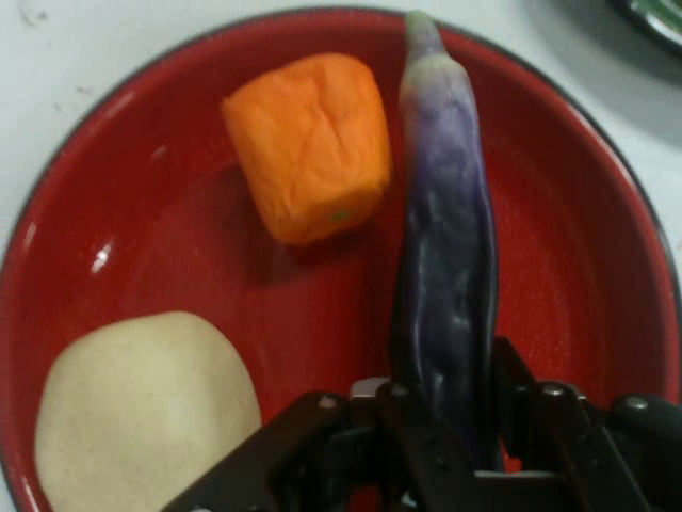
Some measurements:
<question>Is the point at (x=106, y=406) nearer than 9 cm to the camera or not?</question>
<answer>No.</answer>
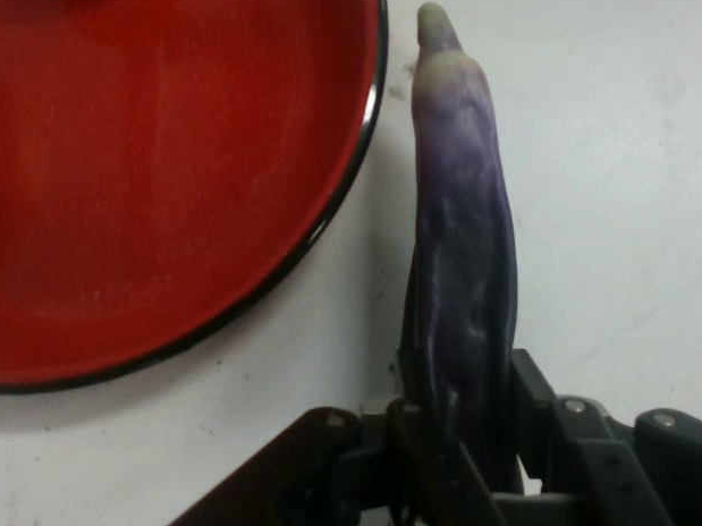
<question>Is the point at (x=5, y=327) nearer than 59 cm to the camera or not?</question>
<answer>Yes.</answer>
